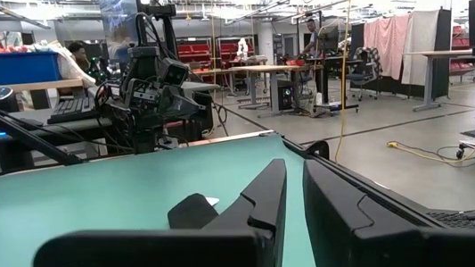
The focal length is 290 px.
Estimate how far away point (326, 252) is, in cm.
7.8
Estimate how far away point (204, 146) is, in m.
0.79
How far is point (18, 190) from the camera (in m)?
0.57
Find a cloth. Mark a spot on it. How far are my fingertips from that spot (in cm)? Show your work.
Where the fingertips would meet: pixel (293, 172), depth ≈ 10.9 cm
Cloth: pixel (385, 30), depth ≈ 498.1 cm
Forward = object depth - fingertip depth = 498.1 - 10.9 = 487.2 cm
Right of the fingertips ≈ 207.0 cm
Down from the fingertips ≈ -161.2 cm
Straight-line distance = sqrt(forward^2 + right^2 + down^2) = sqrt(487.2^2 + 207.0^2 + (-161.2)^2) = 553.4 cm
